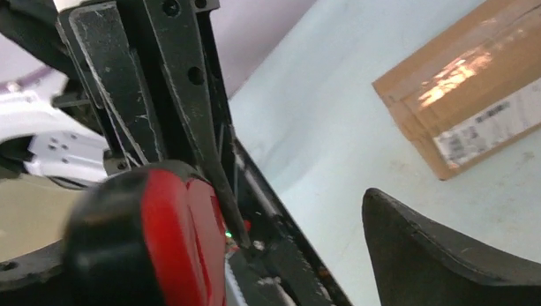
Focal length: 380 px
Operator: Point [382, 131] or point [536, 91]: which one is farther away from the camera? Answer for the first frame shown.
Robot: Point [382, 131]
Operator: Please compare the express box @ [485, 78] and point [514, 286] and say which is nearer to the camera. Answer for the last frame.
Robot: Point [514, 286]
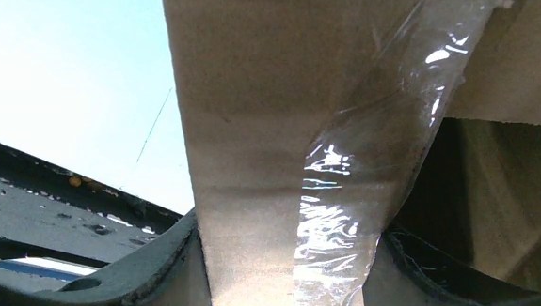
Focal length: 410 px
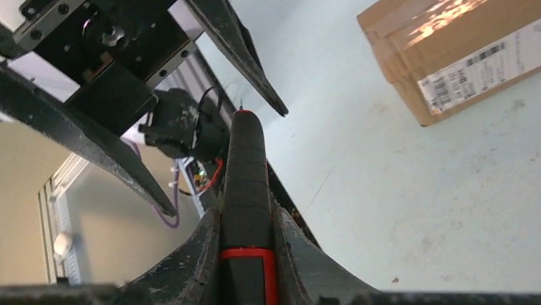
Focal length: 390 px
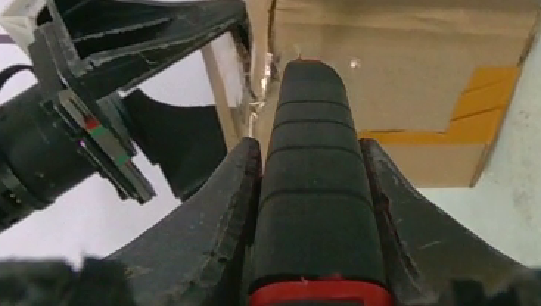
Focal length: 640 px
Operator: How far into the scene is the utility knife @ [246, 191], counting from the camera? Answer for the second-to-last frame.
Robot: Approximately 142 mm
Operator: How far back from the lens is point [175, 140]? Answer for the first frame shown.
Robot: Approximately 193 mm
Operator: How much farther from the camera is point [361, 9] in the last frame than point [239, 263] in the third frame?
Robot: 118 mm
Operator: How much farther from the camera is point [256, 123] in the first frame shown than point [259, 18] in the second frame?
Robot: 665 mm
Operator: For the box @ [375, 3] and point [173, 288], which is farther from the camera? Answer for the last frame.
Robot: The box @ [375, 3]
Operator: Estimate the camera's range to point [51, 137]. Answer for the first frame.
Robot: Approximately 476 mm
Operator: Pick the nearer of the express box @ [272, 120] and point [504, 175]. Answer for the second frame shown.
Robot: The express box @ [272, 120]
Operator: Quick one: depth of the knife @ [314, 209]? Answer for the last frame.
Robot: Approximately 97 mm
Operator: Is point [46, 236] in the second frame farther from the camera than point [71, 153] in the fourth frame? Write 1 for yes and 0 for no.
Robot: 0
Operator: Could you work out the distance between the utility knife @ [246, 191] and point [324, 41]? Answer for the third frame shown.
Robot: Approximately 487 mm
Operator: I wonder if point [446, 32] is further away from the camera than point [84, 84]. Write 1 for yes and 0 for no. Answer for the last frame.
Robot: 0
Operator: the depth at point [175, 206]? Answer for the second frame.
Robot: Approximately 284 mm
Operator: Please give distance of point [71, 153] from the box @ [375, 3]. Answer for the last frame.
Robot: Approximately 175 mm
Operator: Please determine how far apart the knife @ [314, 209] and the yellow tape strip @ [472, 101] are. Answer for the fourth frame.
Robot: Approximately 194 mm
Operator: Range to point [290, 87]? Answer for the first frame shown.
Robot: Approximately 709 mm
